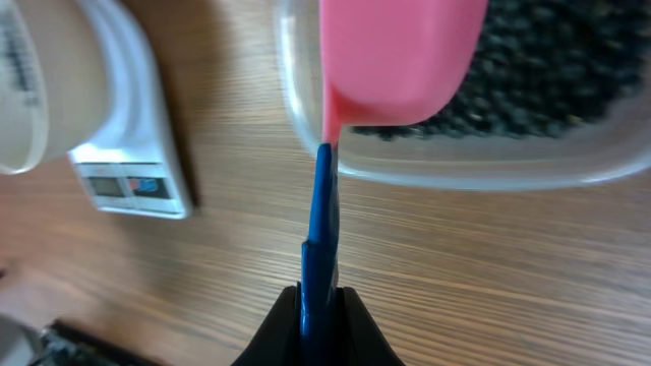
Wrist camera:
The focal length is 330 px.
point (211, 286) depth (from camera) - 37.1 cm.
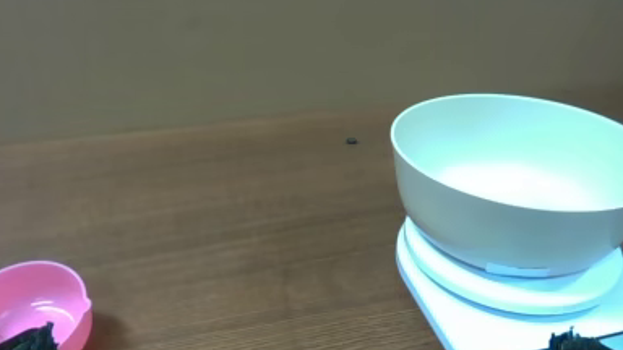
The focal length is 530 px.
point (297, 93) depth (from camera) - 63.2 cm.
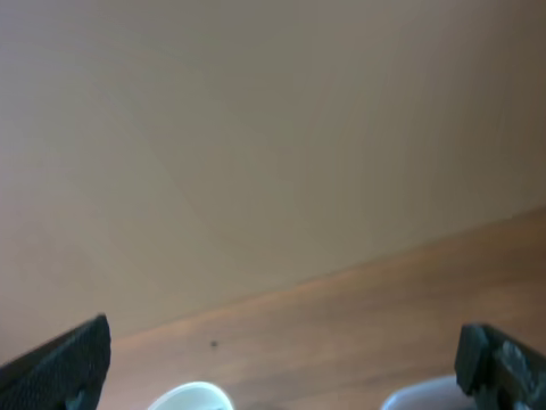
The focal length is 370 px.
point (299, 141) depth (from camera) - 57.0 cm.
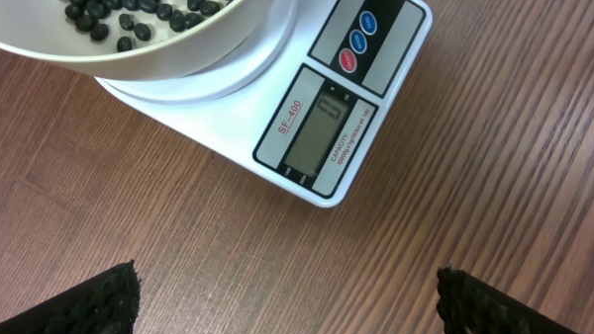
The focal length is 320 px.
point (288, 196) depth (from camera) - 21.5 cm.
